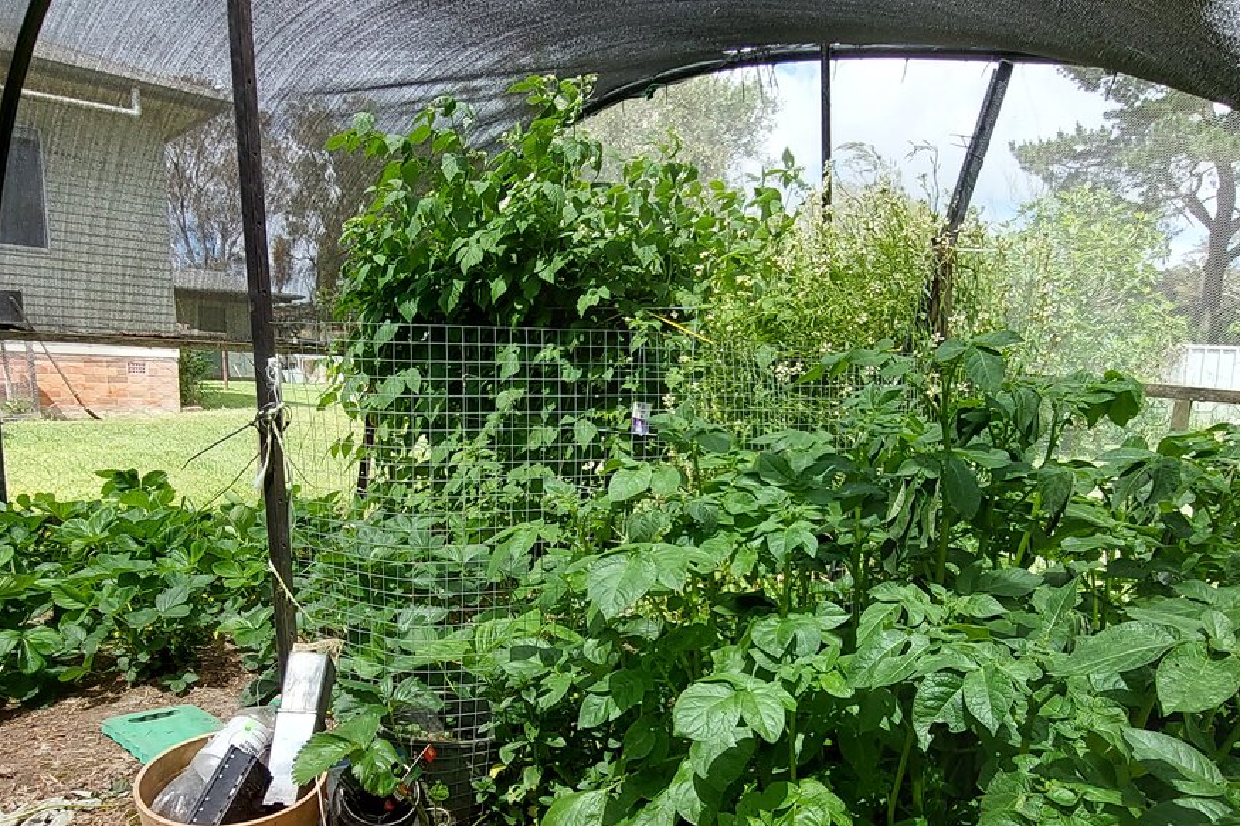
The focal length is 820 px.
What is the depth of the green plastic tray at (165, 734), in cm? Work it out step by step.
Edges: (110, 739), (221, 721)
Real size ≈ 36.7 cm
Size in the image = sqrt((221 - 110)^2 + (739 - 721)^2) = 112 px
Distance = focal length * real size / size in the image = 820 * 36.7 / 112 = 268.7 cm
